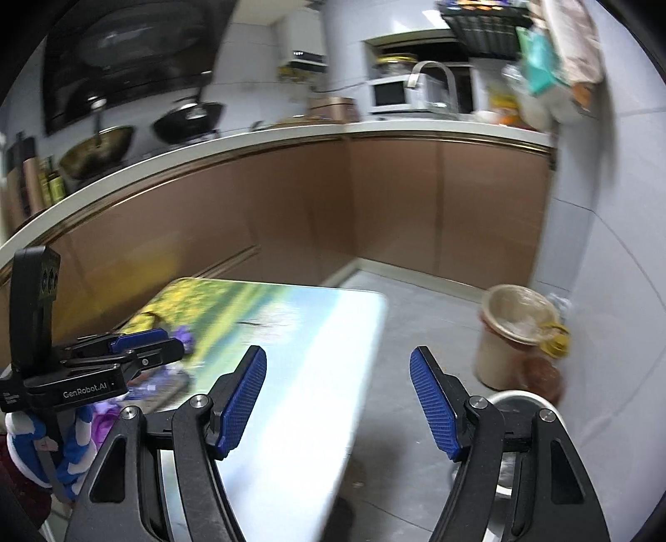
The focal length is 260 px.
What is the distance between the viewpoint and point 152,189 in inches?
20.43

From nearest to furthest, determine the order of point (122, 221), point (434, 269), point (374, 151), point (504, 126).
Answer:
point (122, 221) → point (504, 126) → point (374, 151) → point (434, 269)

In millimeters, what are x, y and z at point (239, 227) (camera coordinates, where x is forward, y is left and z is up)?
(794, 328, 189)

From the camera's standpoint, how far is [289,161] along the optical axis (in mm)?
877

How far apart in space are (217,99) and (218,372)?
4.547ft

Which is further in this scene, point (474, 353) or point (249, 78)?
point (249, 78)

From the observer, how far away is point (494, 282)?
0.989m

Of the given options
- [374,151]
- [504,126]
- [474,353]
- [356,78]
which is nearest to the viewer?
[504,126]

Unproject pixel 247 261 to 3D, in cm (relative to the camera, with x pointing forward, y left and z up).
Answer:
(85.7, 31.5, 8.1)

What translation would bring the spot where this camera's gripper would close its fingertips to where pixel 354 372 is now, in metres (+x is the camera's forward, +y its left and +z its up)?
(0.205, -0.021, -0.082)

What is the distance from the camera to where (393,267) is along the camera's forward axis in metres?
1.310

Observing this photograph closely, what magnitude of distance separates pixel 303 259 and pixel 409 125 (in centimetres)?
72.4

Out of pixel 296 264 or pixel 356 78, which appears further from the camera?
pixel 356 78

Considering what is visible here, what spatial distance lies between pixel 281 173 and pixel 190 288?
52.8 centimetres

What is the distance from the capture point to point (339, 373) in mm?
335

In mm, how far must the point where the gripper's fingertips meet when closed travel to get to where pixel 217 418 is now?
74

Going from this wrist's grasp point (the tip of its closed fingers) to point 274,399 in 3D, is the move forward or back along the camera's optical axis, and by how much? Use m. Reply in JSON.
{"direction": "forward", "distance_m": 0.179}

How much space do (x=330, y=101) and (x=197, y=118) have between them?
945 millimetres

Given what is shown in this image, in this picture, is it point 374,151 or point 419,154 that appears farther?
point 374,151

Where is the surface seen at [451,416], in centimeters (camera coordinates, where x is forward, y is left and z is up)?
(7.0, -3.7, -4.3)

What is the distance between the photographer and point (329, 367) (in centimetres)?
34.6

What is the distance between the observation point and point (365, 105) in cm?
141.1

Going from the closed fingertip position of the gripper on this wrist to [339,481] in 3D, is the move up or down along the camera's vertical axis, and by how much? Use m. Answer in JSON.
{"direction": "down", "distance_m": 0.169}

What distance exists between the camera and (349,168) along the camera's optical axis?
1.161 m

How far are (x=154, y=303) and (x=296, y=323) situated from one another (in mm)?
422

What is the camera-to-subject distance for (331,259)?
1250mm

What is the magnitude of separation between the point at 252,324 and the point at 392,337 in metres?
0.689
